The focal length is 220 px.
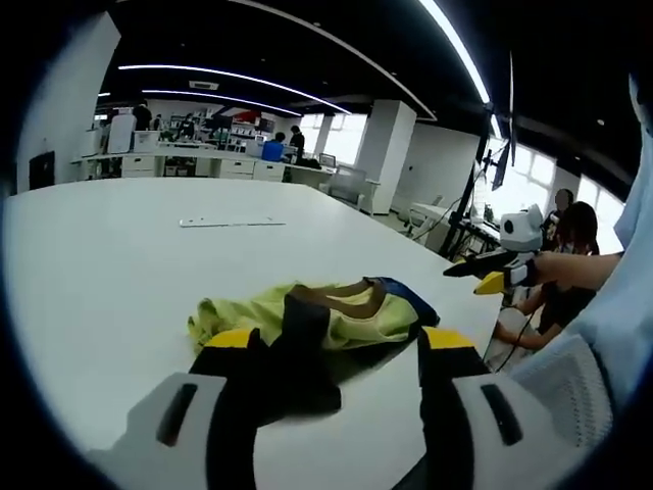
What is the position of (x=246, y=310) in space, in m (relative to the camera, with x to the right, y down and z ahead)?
(-0.095, 0.075, 0.203)

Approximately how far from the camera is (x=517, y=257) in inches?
10.34

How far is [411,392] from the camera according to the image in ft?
0.627

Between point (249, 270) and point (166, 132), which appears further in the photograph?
point (166, 132)

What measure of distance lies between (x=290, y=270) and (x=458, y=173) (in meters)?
4.938

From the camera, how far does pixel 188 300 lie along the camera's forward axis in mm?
230

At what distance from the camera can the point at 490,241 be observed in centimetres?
63.9

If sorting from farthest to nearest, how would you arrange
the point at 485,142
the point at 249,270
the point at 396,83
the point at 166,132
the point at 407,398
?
the point at 166,132 > the point at 396,83 > the point at 485,142 > the point at 249,270 > the point at 407,398

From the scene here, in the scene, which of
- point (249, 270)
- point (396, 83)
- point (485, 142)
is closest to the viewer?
point (249, 270)

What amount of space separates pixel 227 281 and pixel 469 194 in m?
0.947

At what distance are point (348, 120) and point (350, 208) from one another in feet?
17.343

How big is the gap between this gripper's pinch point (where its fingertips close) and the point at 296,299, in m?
0.074

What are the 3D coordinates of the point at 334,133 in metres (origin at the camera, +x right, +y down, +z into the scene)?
(-0.083, -3.008, 5.588)

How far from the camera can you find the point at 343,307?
0.694 feet

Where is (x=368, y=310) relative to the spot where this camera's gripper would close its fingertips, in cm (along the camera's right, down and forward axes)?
(4.0, 3.3, 11.8)

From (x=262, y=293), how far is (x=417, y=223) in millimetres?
3094

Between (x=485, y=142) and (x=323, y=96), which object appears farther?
(x=323, y=96)

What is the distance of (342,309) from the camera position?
207 millimetres

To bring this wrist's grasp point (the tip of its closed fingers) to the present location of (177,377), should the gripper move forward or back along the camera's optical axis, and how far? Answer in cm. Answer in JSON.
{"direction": "back", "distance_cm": 7.5}

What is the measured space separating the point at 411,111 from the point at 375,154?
1.367 meters

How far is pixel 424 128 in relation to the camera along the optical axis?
14.921 ft

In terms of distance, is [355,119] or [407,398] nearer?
[407,398]

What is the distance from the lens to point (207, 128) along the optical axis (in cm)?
440.9

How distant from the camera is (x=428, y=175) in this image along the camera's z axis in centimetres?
463.0

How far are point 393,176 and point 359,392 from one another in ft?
15.376

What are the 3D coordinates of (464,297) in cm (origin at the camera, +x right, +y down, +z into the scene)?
(31.1, 14.2, 44.5)

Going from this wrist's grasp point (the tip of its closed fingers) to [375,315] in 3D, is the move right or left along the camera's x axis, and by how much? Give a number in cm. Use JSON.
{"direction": "right", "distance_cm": 4.9}
